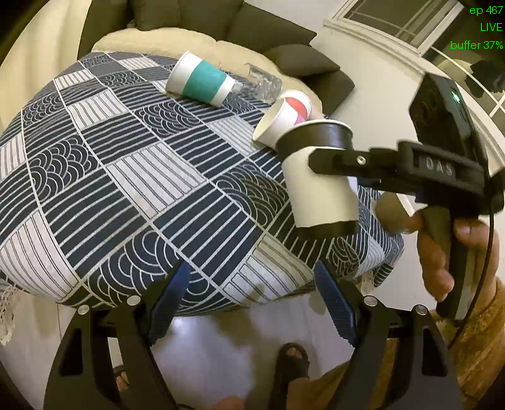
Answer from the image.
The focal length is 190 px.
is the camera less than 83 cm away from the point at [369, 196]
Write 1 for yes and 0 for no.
1
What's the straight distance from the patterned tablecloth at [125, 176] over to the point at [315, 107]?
About 37.4 cm apart.
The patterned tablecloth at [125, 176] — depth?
Roughly 14.7 cm from the viewpoint.
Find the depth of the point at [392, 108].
Roughly 62.6 cm from the viewpoint.
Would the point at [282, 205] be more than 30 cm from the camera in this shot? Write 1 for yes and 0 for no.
0
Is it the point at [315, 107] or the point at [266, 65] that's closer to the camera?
The point at [315, 107].
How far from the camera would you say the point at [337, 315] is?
Somewhere near 7.9 cm.
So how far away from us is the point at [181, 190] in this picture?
It's roughly 16.9 cm from the lens.
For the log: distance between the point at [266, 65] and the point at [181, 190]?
Around 91.7 cm, point to point.
